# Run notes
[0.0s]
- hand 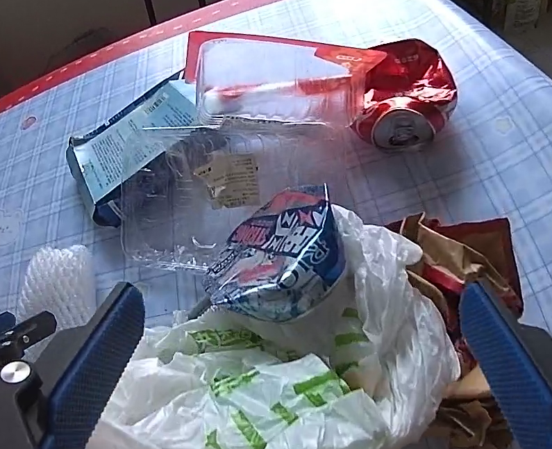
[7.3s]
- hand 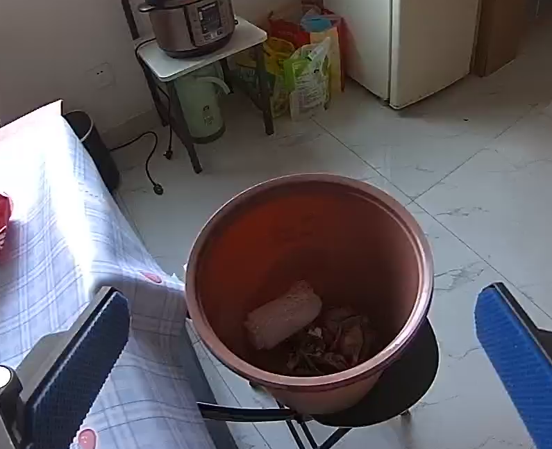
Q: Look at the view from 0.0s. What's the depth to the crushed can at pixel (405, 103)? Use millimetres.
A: 299 millimeters
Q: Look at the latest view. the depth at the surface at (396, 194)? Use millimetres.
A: 1368 millimeters
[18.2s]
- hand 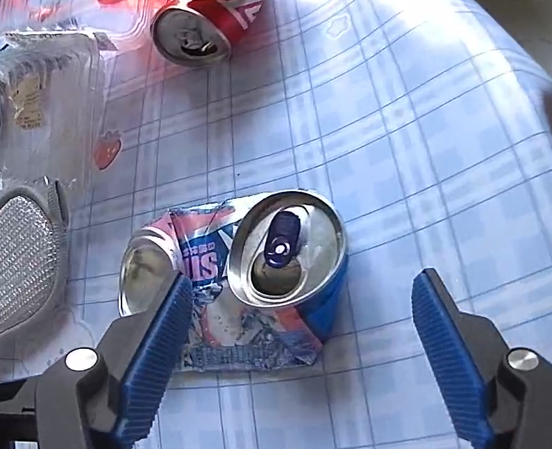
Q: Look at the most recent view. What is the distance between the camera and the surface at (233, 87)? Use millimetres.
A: 257 millimeters
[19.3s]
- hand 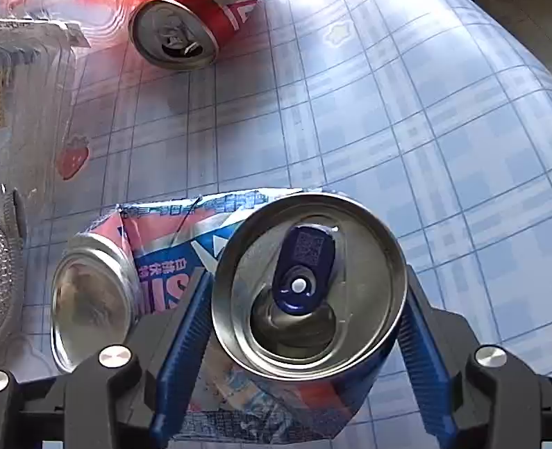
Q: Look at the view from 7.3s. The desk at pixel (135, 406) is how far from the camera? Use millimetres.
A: 313 millimeters
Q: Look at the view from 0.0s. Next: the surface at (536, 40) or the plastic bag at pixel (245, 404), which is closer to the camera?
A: the plastic bag at pixel (245, 404)
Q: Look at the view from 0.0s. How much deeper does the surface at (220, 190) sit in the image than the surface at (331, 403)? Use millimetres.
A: 162 millimeters
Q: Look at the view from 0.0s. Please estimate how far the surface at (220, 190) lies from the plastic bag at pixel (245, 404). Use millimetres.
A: 192 millimeters
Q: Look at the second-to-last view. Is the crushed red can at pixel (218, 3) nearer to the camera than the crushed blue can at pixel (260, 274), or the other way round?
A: the crushed blue can
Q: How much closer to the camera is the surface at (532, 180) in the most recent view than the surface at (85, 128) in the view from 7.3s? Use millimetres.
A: 1267 millimeters
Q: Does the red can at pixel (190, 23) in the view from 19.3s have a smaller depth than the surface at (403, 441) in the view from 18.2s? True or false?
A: false
